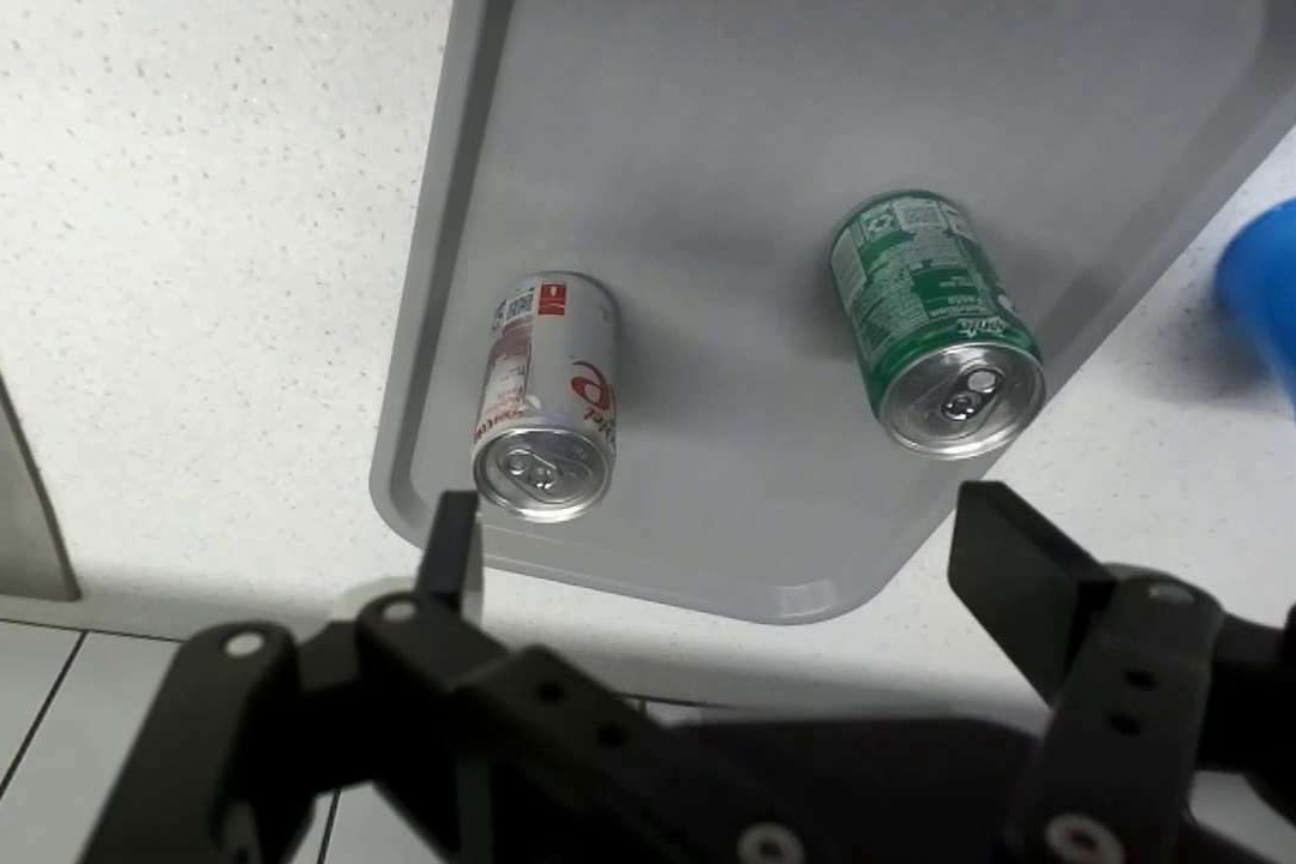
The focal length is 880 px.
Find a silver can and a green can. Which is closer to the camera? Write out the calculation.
Silver can: pixel (551, 372), depth ~ 33.7 cm
Green can: pixel (929, 301), depth ~ 30.4 cm
Compare the depths: 30.4 < 33.7
Answer: green can
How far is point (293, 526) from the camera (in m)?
0.54
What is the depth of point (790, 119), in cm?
34.3
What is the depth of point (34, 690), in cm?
59.2
